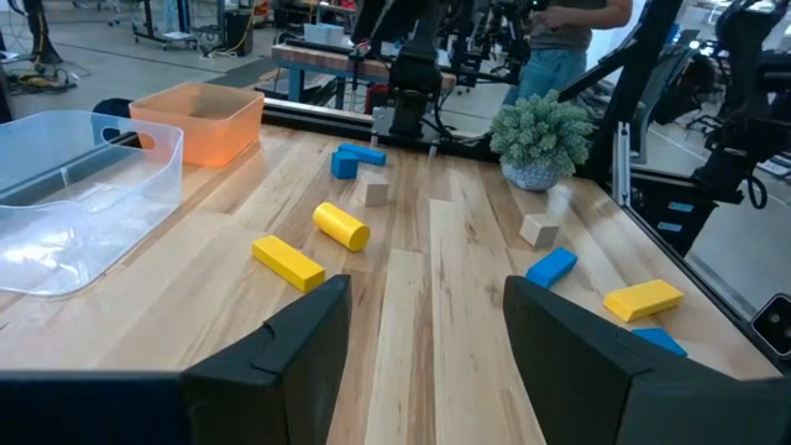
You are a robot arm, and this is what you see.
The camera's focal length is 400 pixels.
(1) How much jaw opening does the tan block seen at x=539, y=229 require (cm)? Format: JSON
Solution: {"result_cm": 4.2}
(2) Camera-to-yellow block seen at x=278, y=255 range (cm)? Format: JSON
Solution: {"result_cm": 36.6}
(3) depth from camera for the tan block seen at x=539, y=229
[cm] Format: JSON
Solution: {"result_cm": 47.8}
